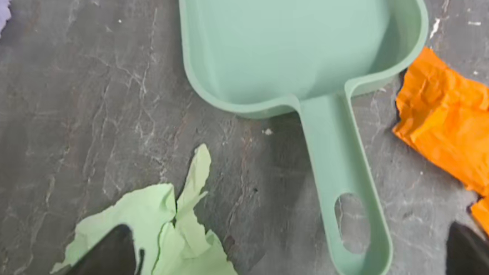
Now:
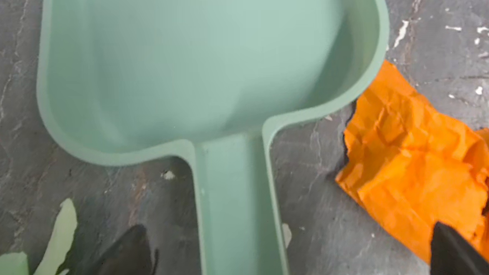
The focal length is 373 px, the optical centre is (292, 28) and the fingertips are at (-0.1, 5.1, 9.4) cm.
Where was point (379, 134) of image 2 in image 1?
[423, 98]
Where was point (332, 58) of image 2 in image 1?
[385, 42]
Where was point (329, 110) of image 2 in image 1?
[388, 76]
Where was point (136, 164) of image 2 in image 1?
[254, 117]
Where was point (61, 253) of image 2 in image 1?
[201, 180]
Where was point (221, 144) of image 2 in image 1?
[311, 101]
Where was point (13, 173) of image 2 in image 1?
[155, 131]
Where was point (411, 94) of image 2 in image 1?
[445, 68]
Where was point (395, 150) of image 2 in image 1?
[436, 105]
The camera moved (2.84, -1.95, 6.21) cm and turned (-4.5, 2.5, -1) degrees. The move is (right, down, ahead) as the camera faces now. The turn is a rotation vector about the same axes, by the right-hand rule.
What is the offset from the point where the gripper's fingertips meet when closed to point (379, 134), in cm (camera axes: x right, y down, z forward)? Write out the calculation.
In image 1: (423, 98)
Lens distortion: small
With the camera's turn undone = (423, 98) rotated by (4.5, -2.5, 1) degrees = (403, 69)
Parallax in y = 69 - 134 = -65 px
Pixels from centre = 69 - 28 = 41 px
Depth = (focal length * move down - pixels from centre * move ahead) / parallax = (373 * (-1.95) - 41 * 6.21) / (-65) = (-727.35 - 254.61) / (-65) = -981.96 / (-65) = 15.1 cm
Right of the camera: about 3.5 cm
Down from the camera: about 4.0 cm
Offset = (right, down, depth) - fingertips = (3.5, 4.0, 15.1) - (-0.1, 5.1, 9.4) = (3.6, -1.1, 5.7) cm
Between the fingers? no
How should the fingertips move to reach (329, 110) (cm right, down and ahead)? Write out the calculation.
In image 1: (388, 76)
Lens distortion: small
With the camera's turn undone = (388, 76) rotated by (4.5, -2.5, 1) degrees = (370, 48)
Parallax in y = 48 - 110 = -62 px
Pixels from centre = 48 - 28 = 20 px
Depth = (focal length * move down - pixels from centre * move ahead) / parallax = (373 * (-1.95) - 20 * 6.21) / (-62) = (-727.35 - 124.2) / (-62) = -851.55 / (-62) = 13.7 cm
Right of the camera: about 1.4 cm
Down from the camera: about 2.8 cm
Offset = (right, down, depth) - fingertips = (1.4, 2.8, 13.7) - (-0.1, 5.1, 9.4) = (1.5, -2.3, 4.3) cm
Between the fingers? no
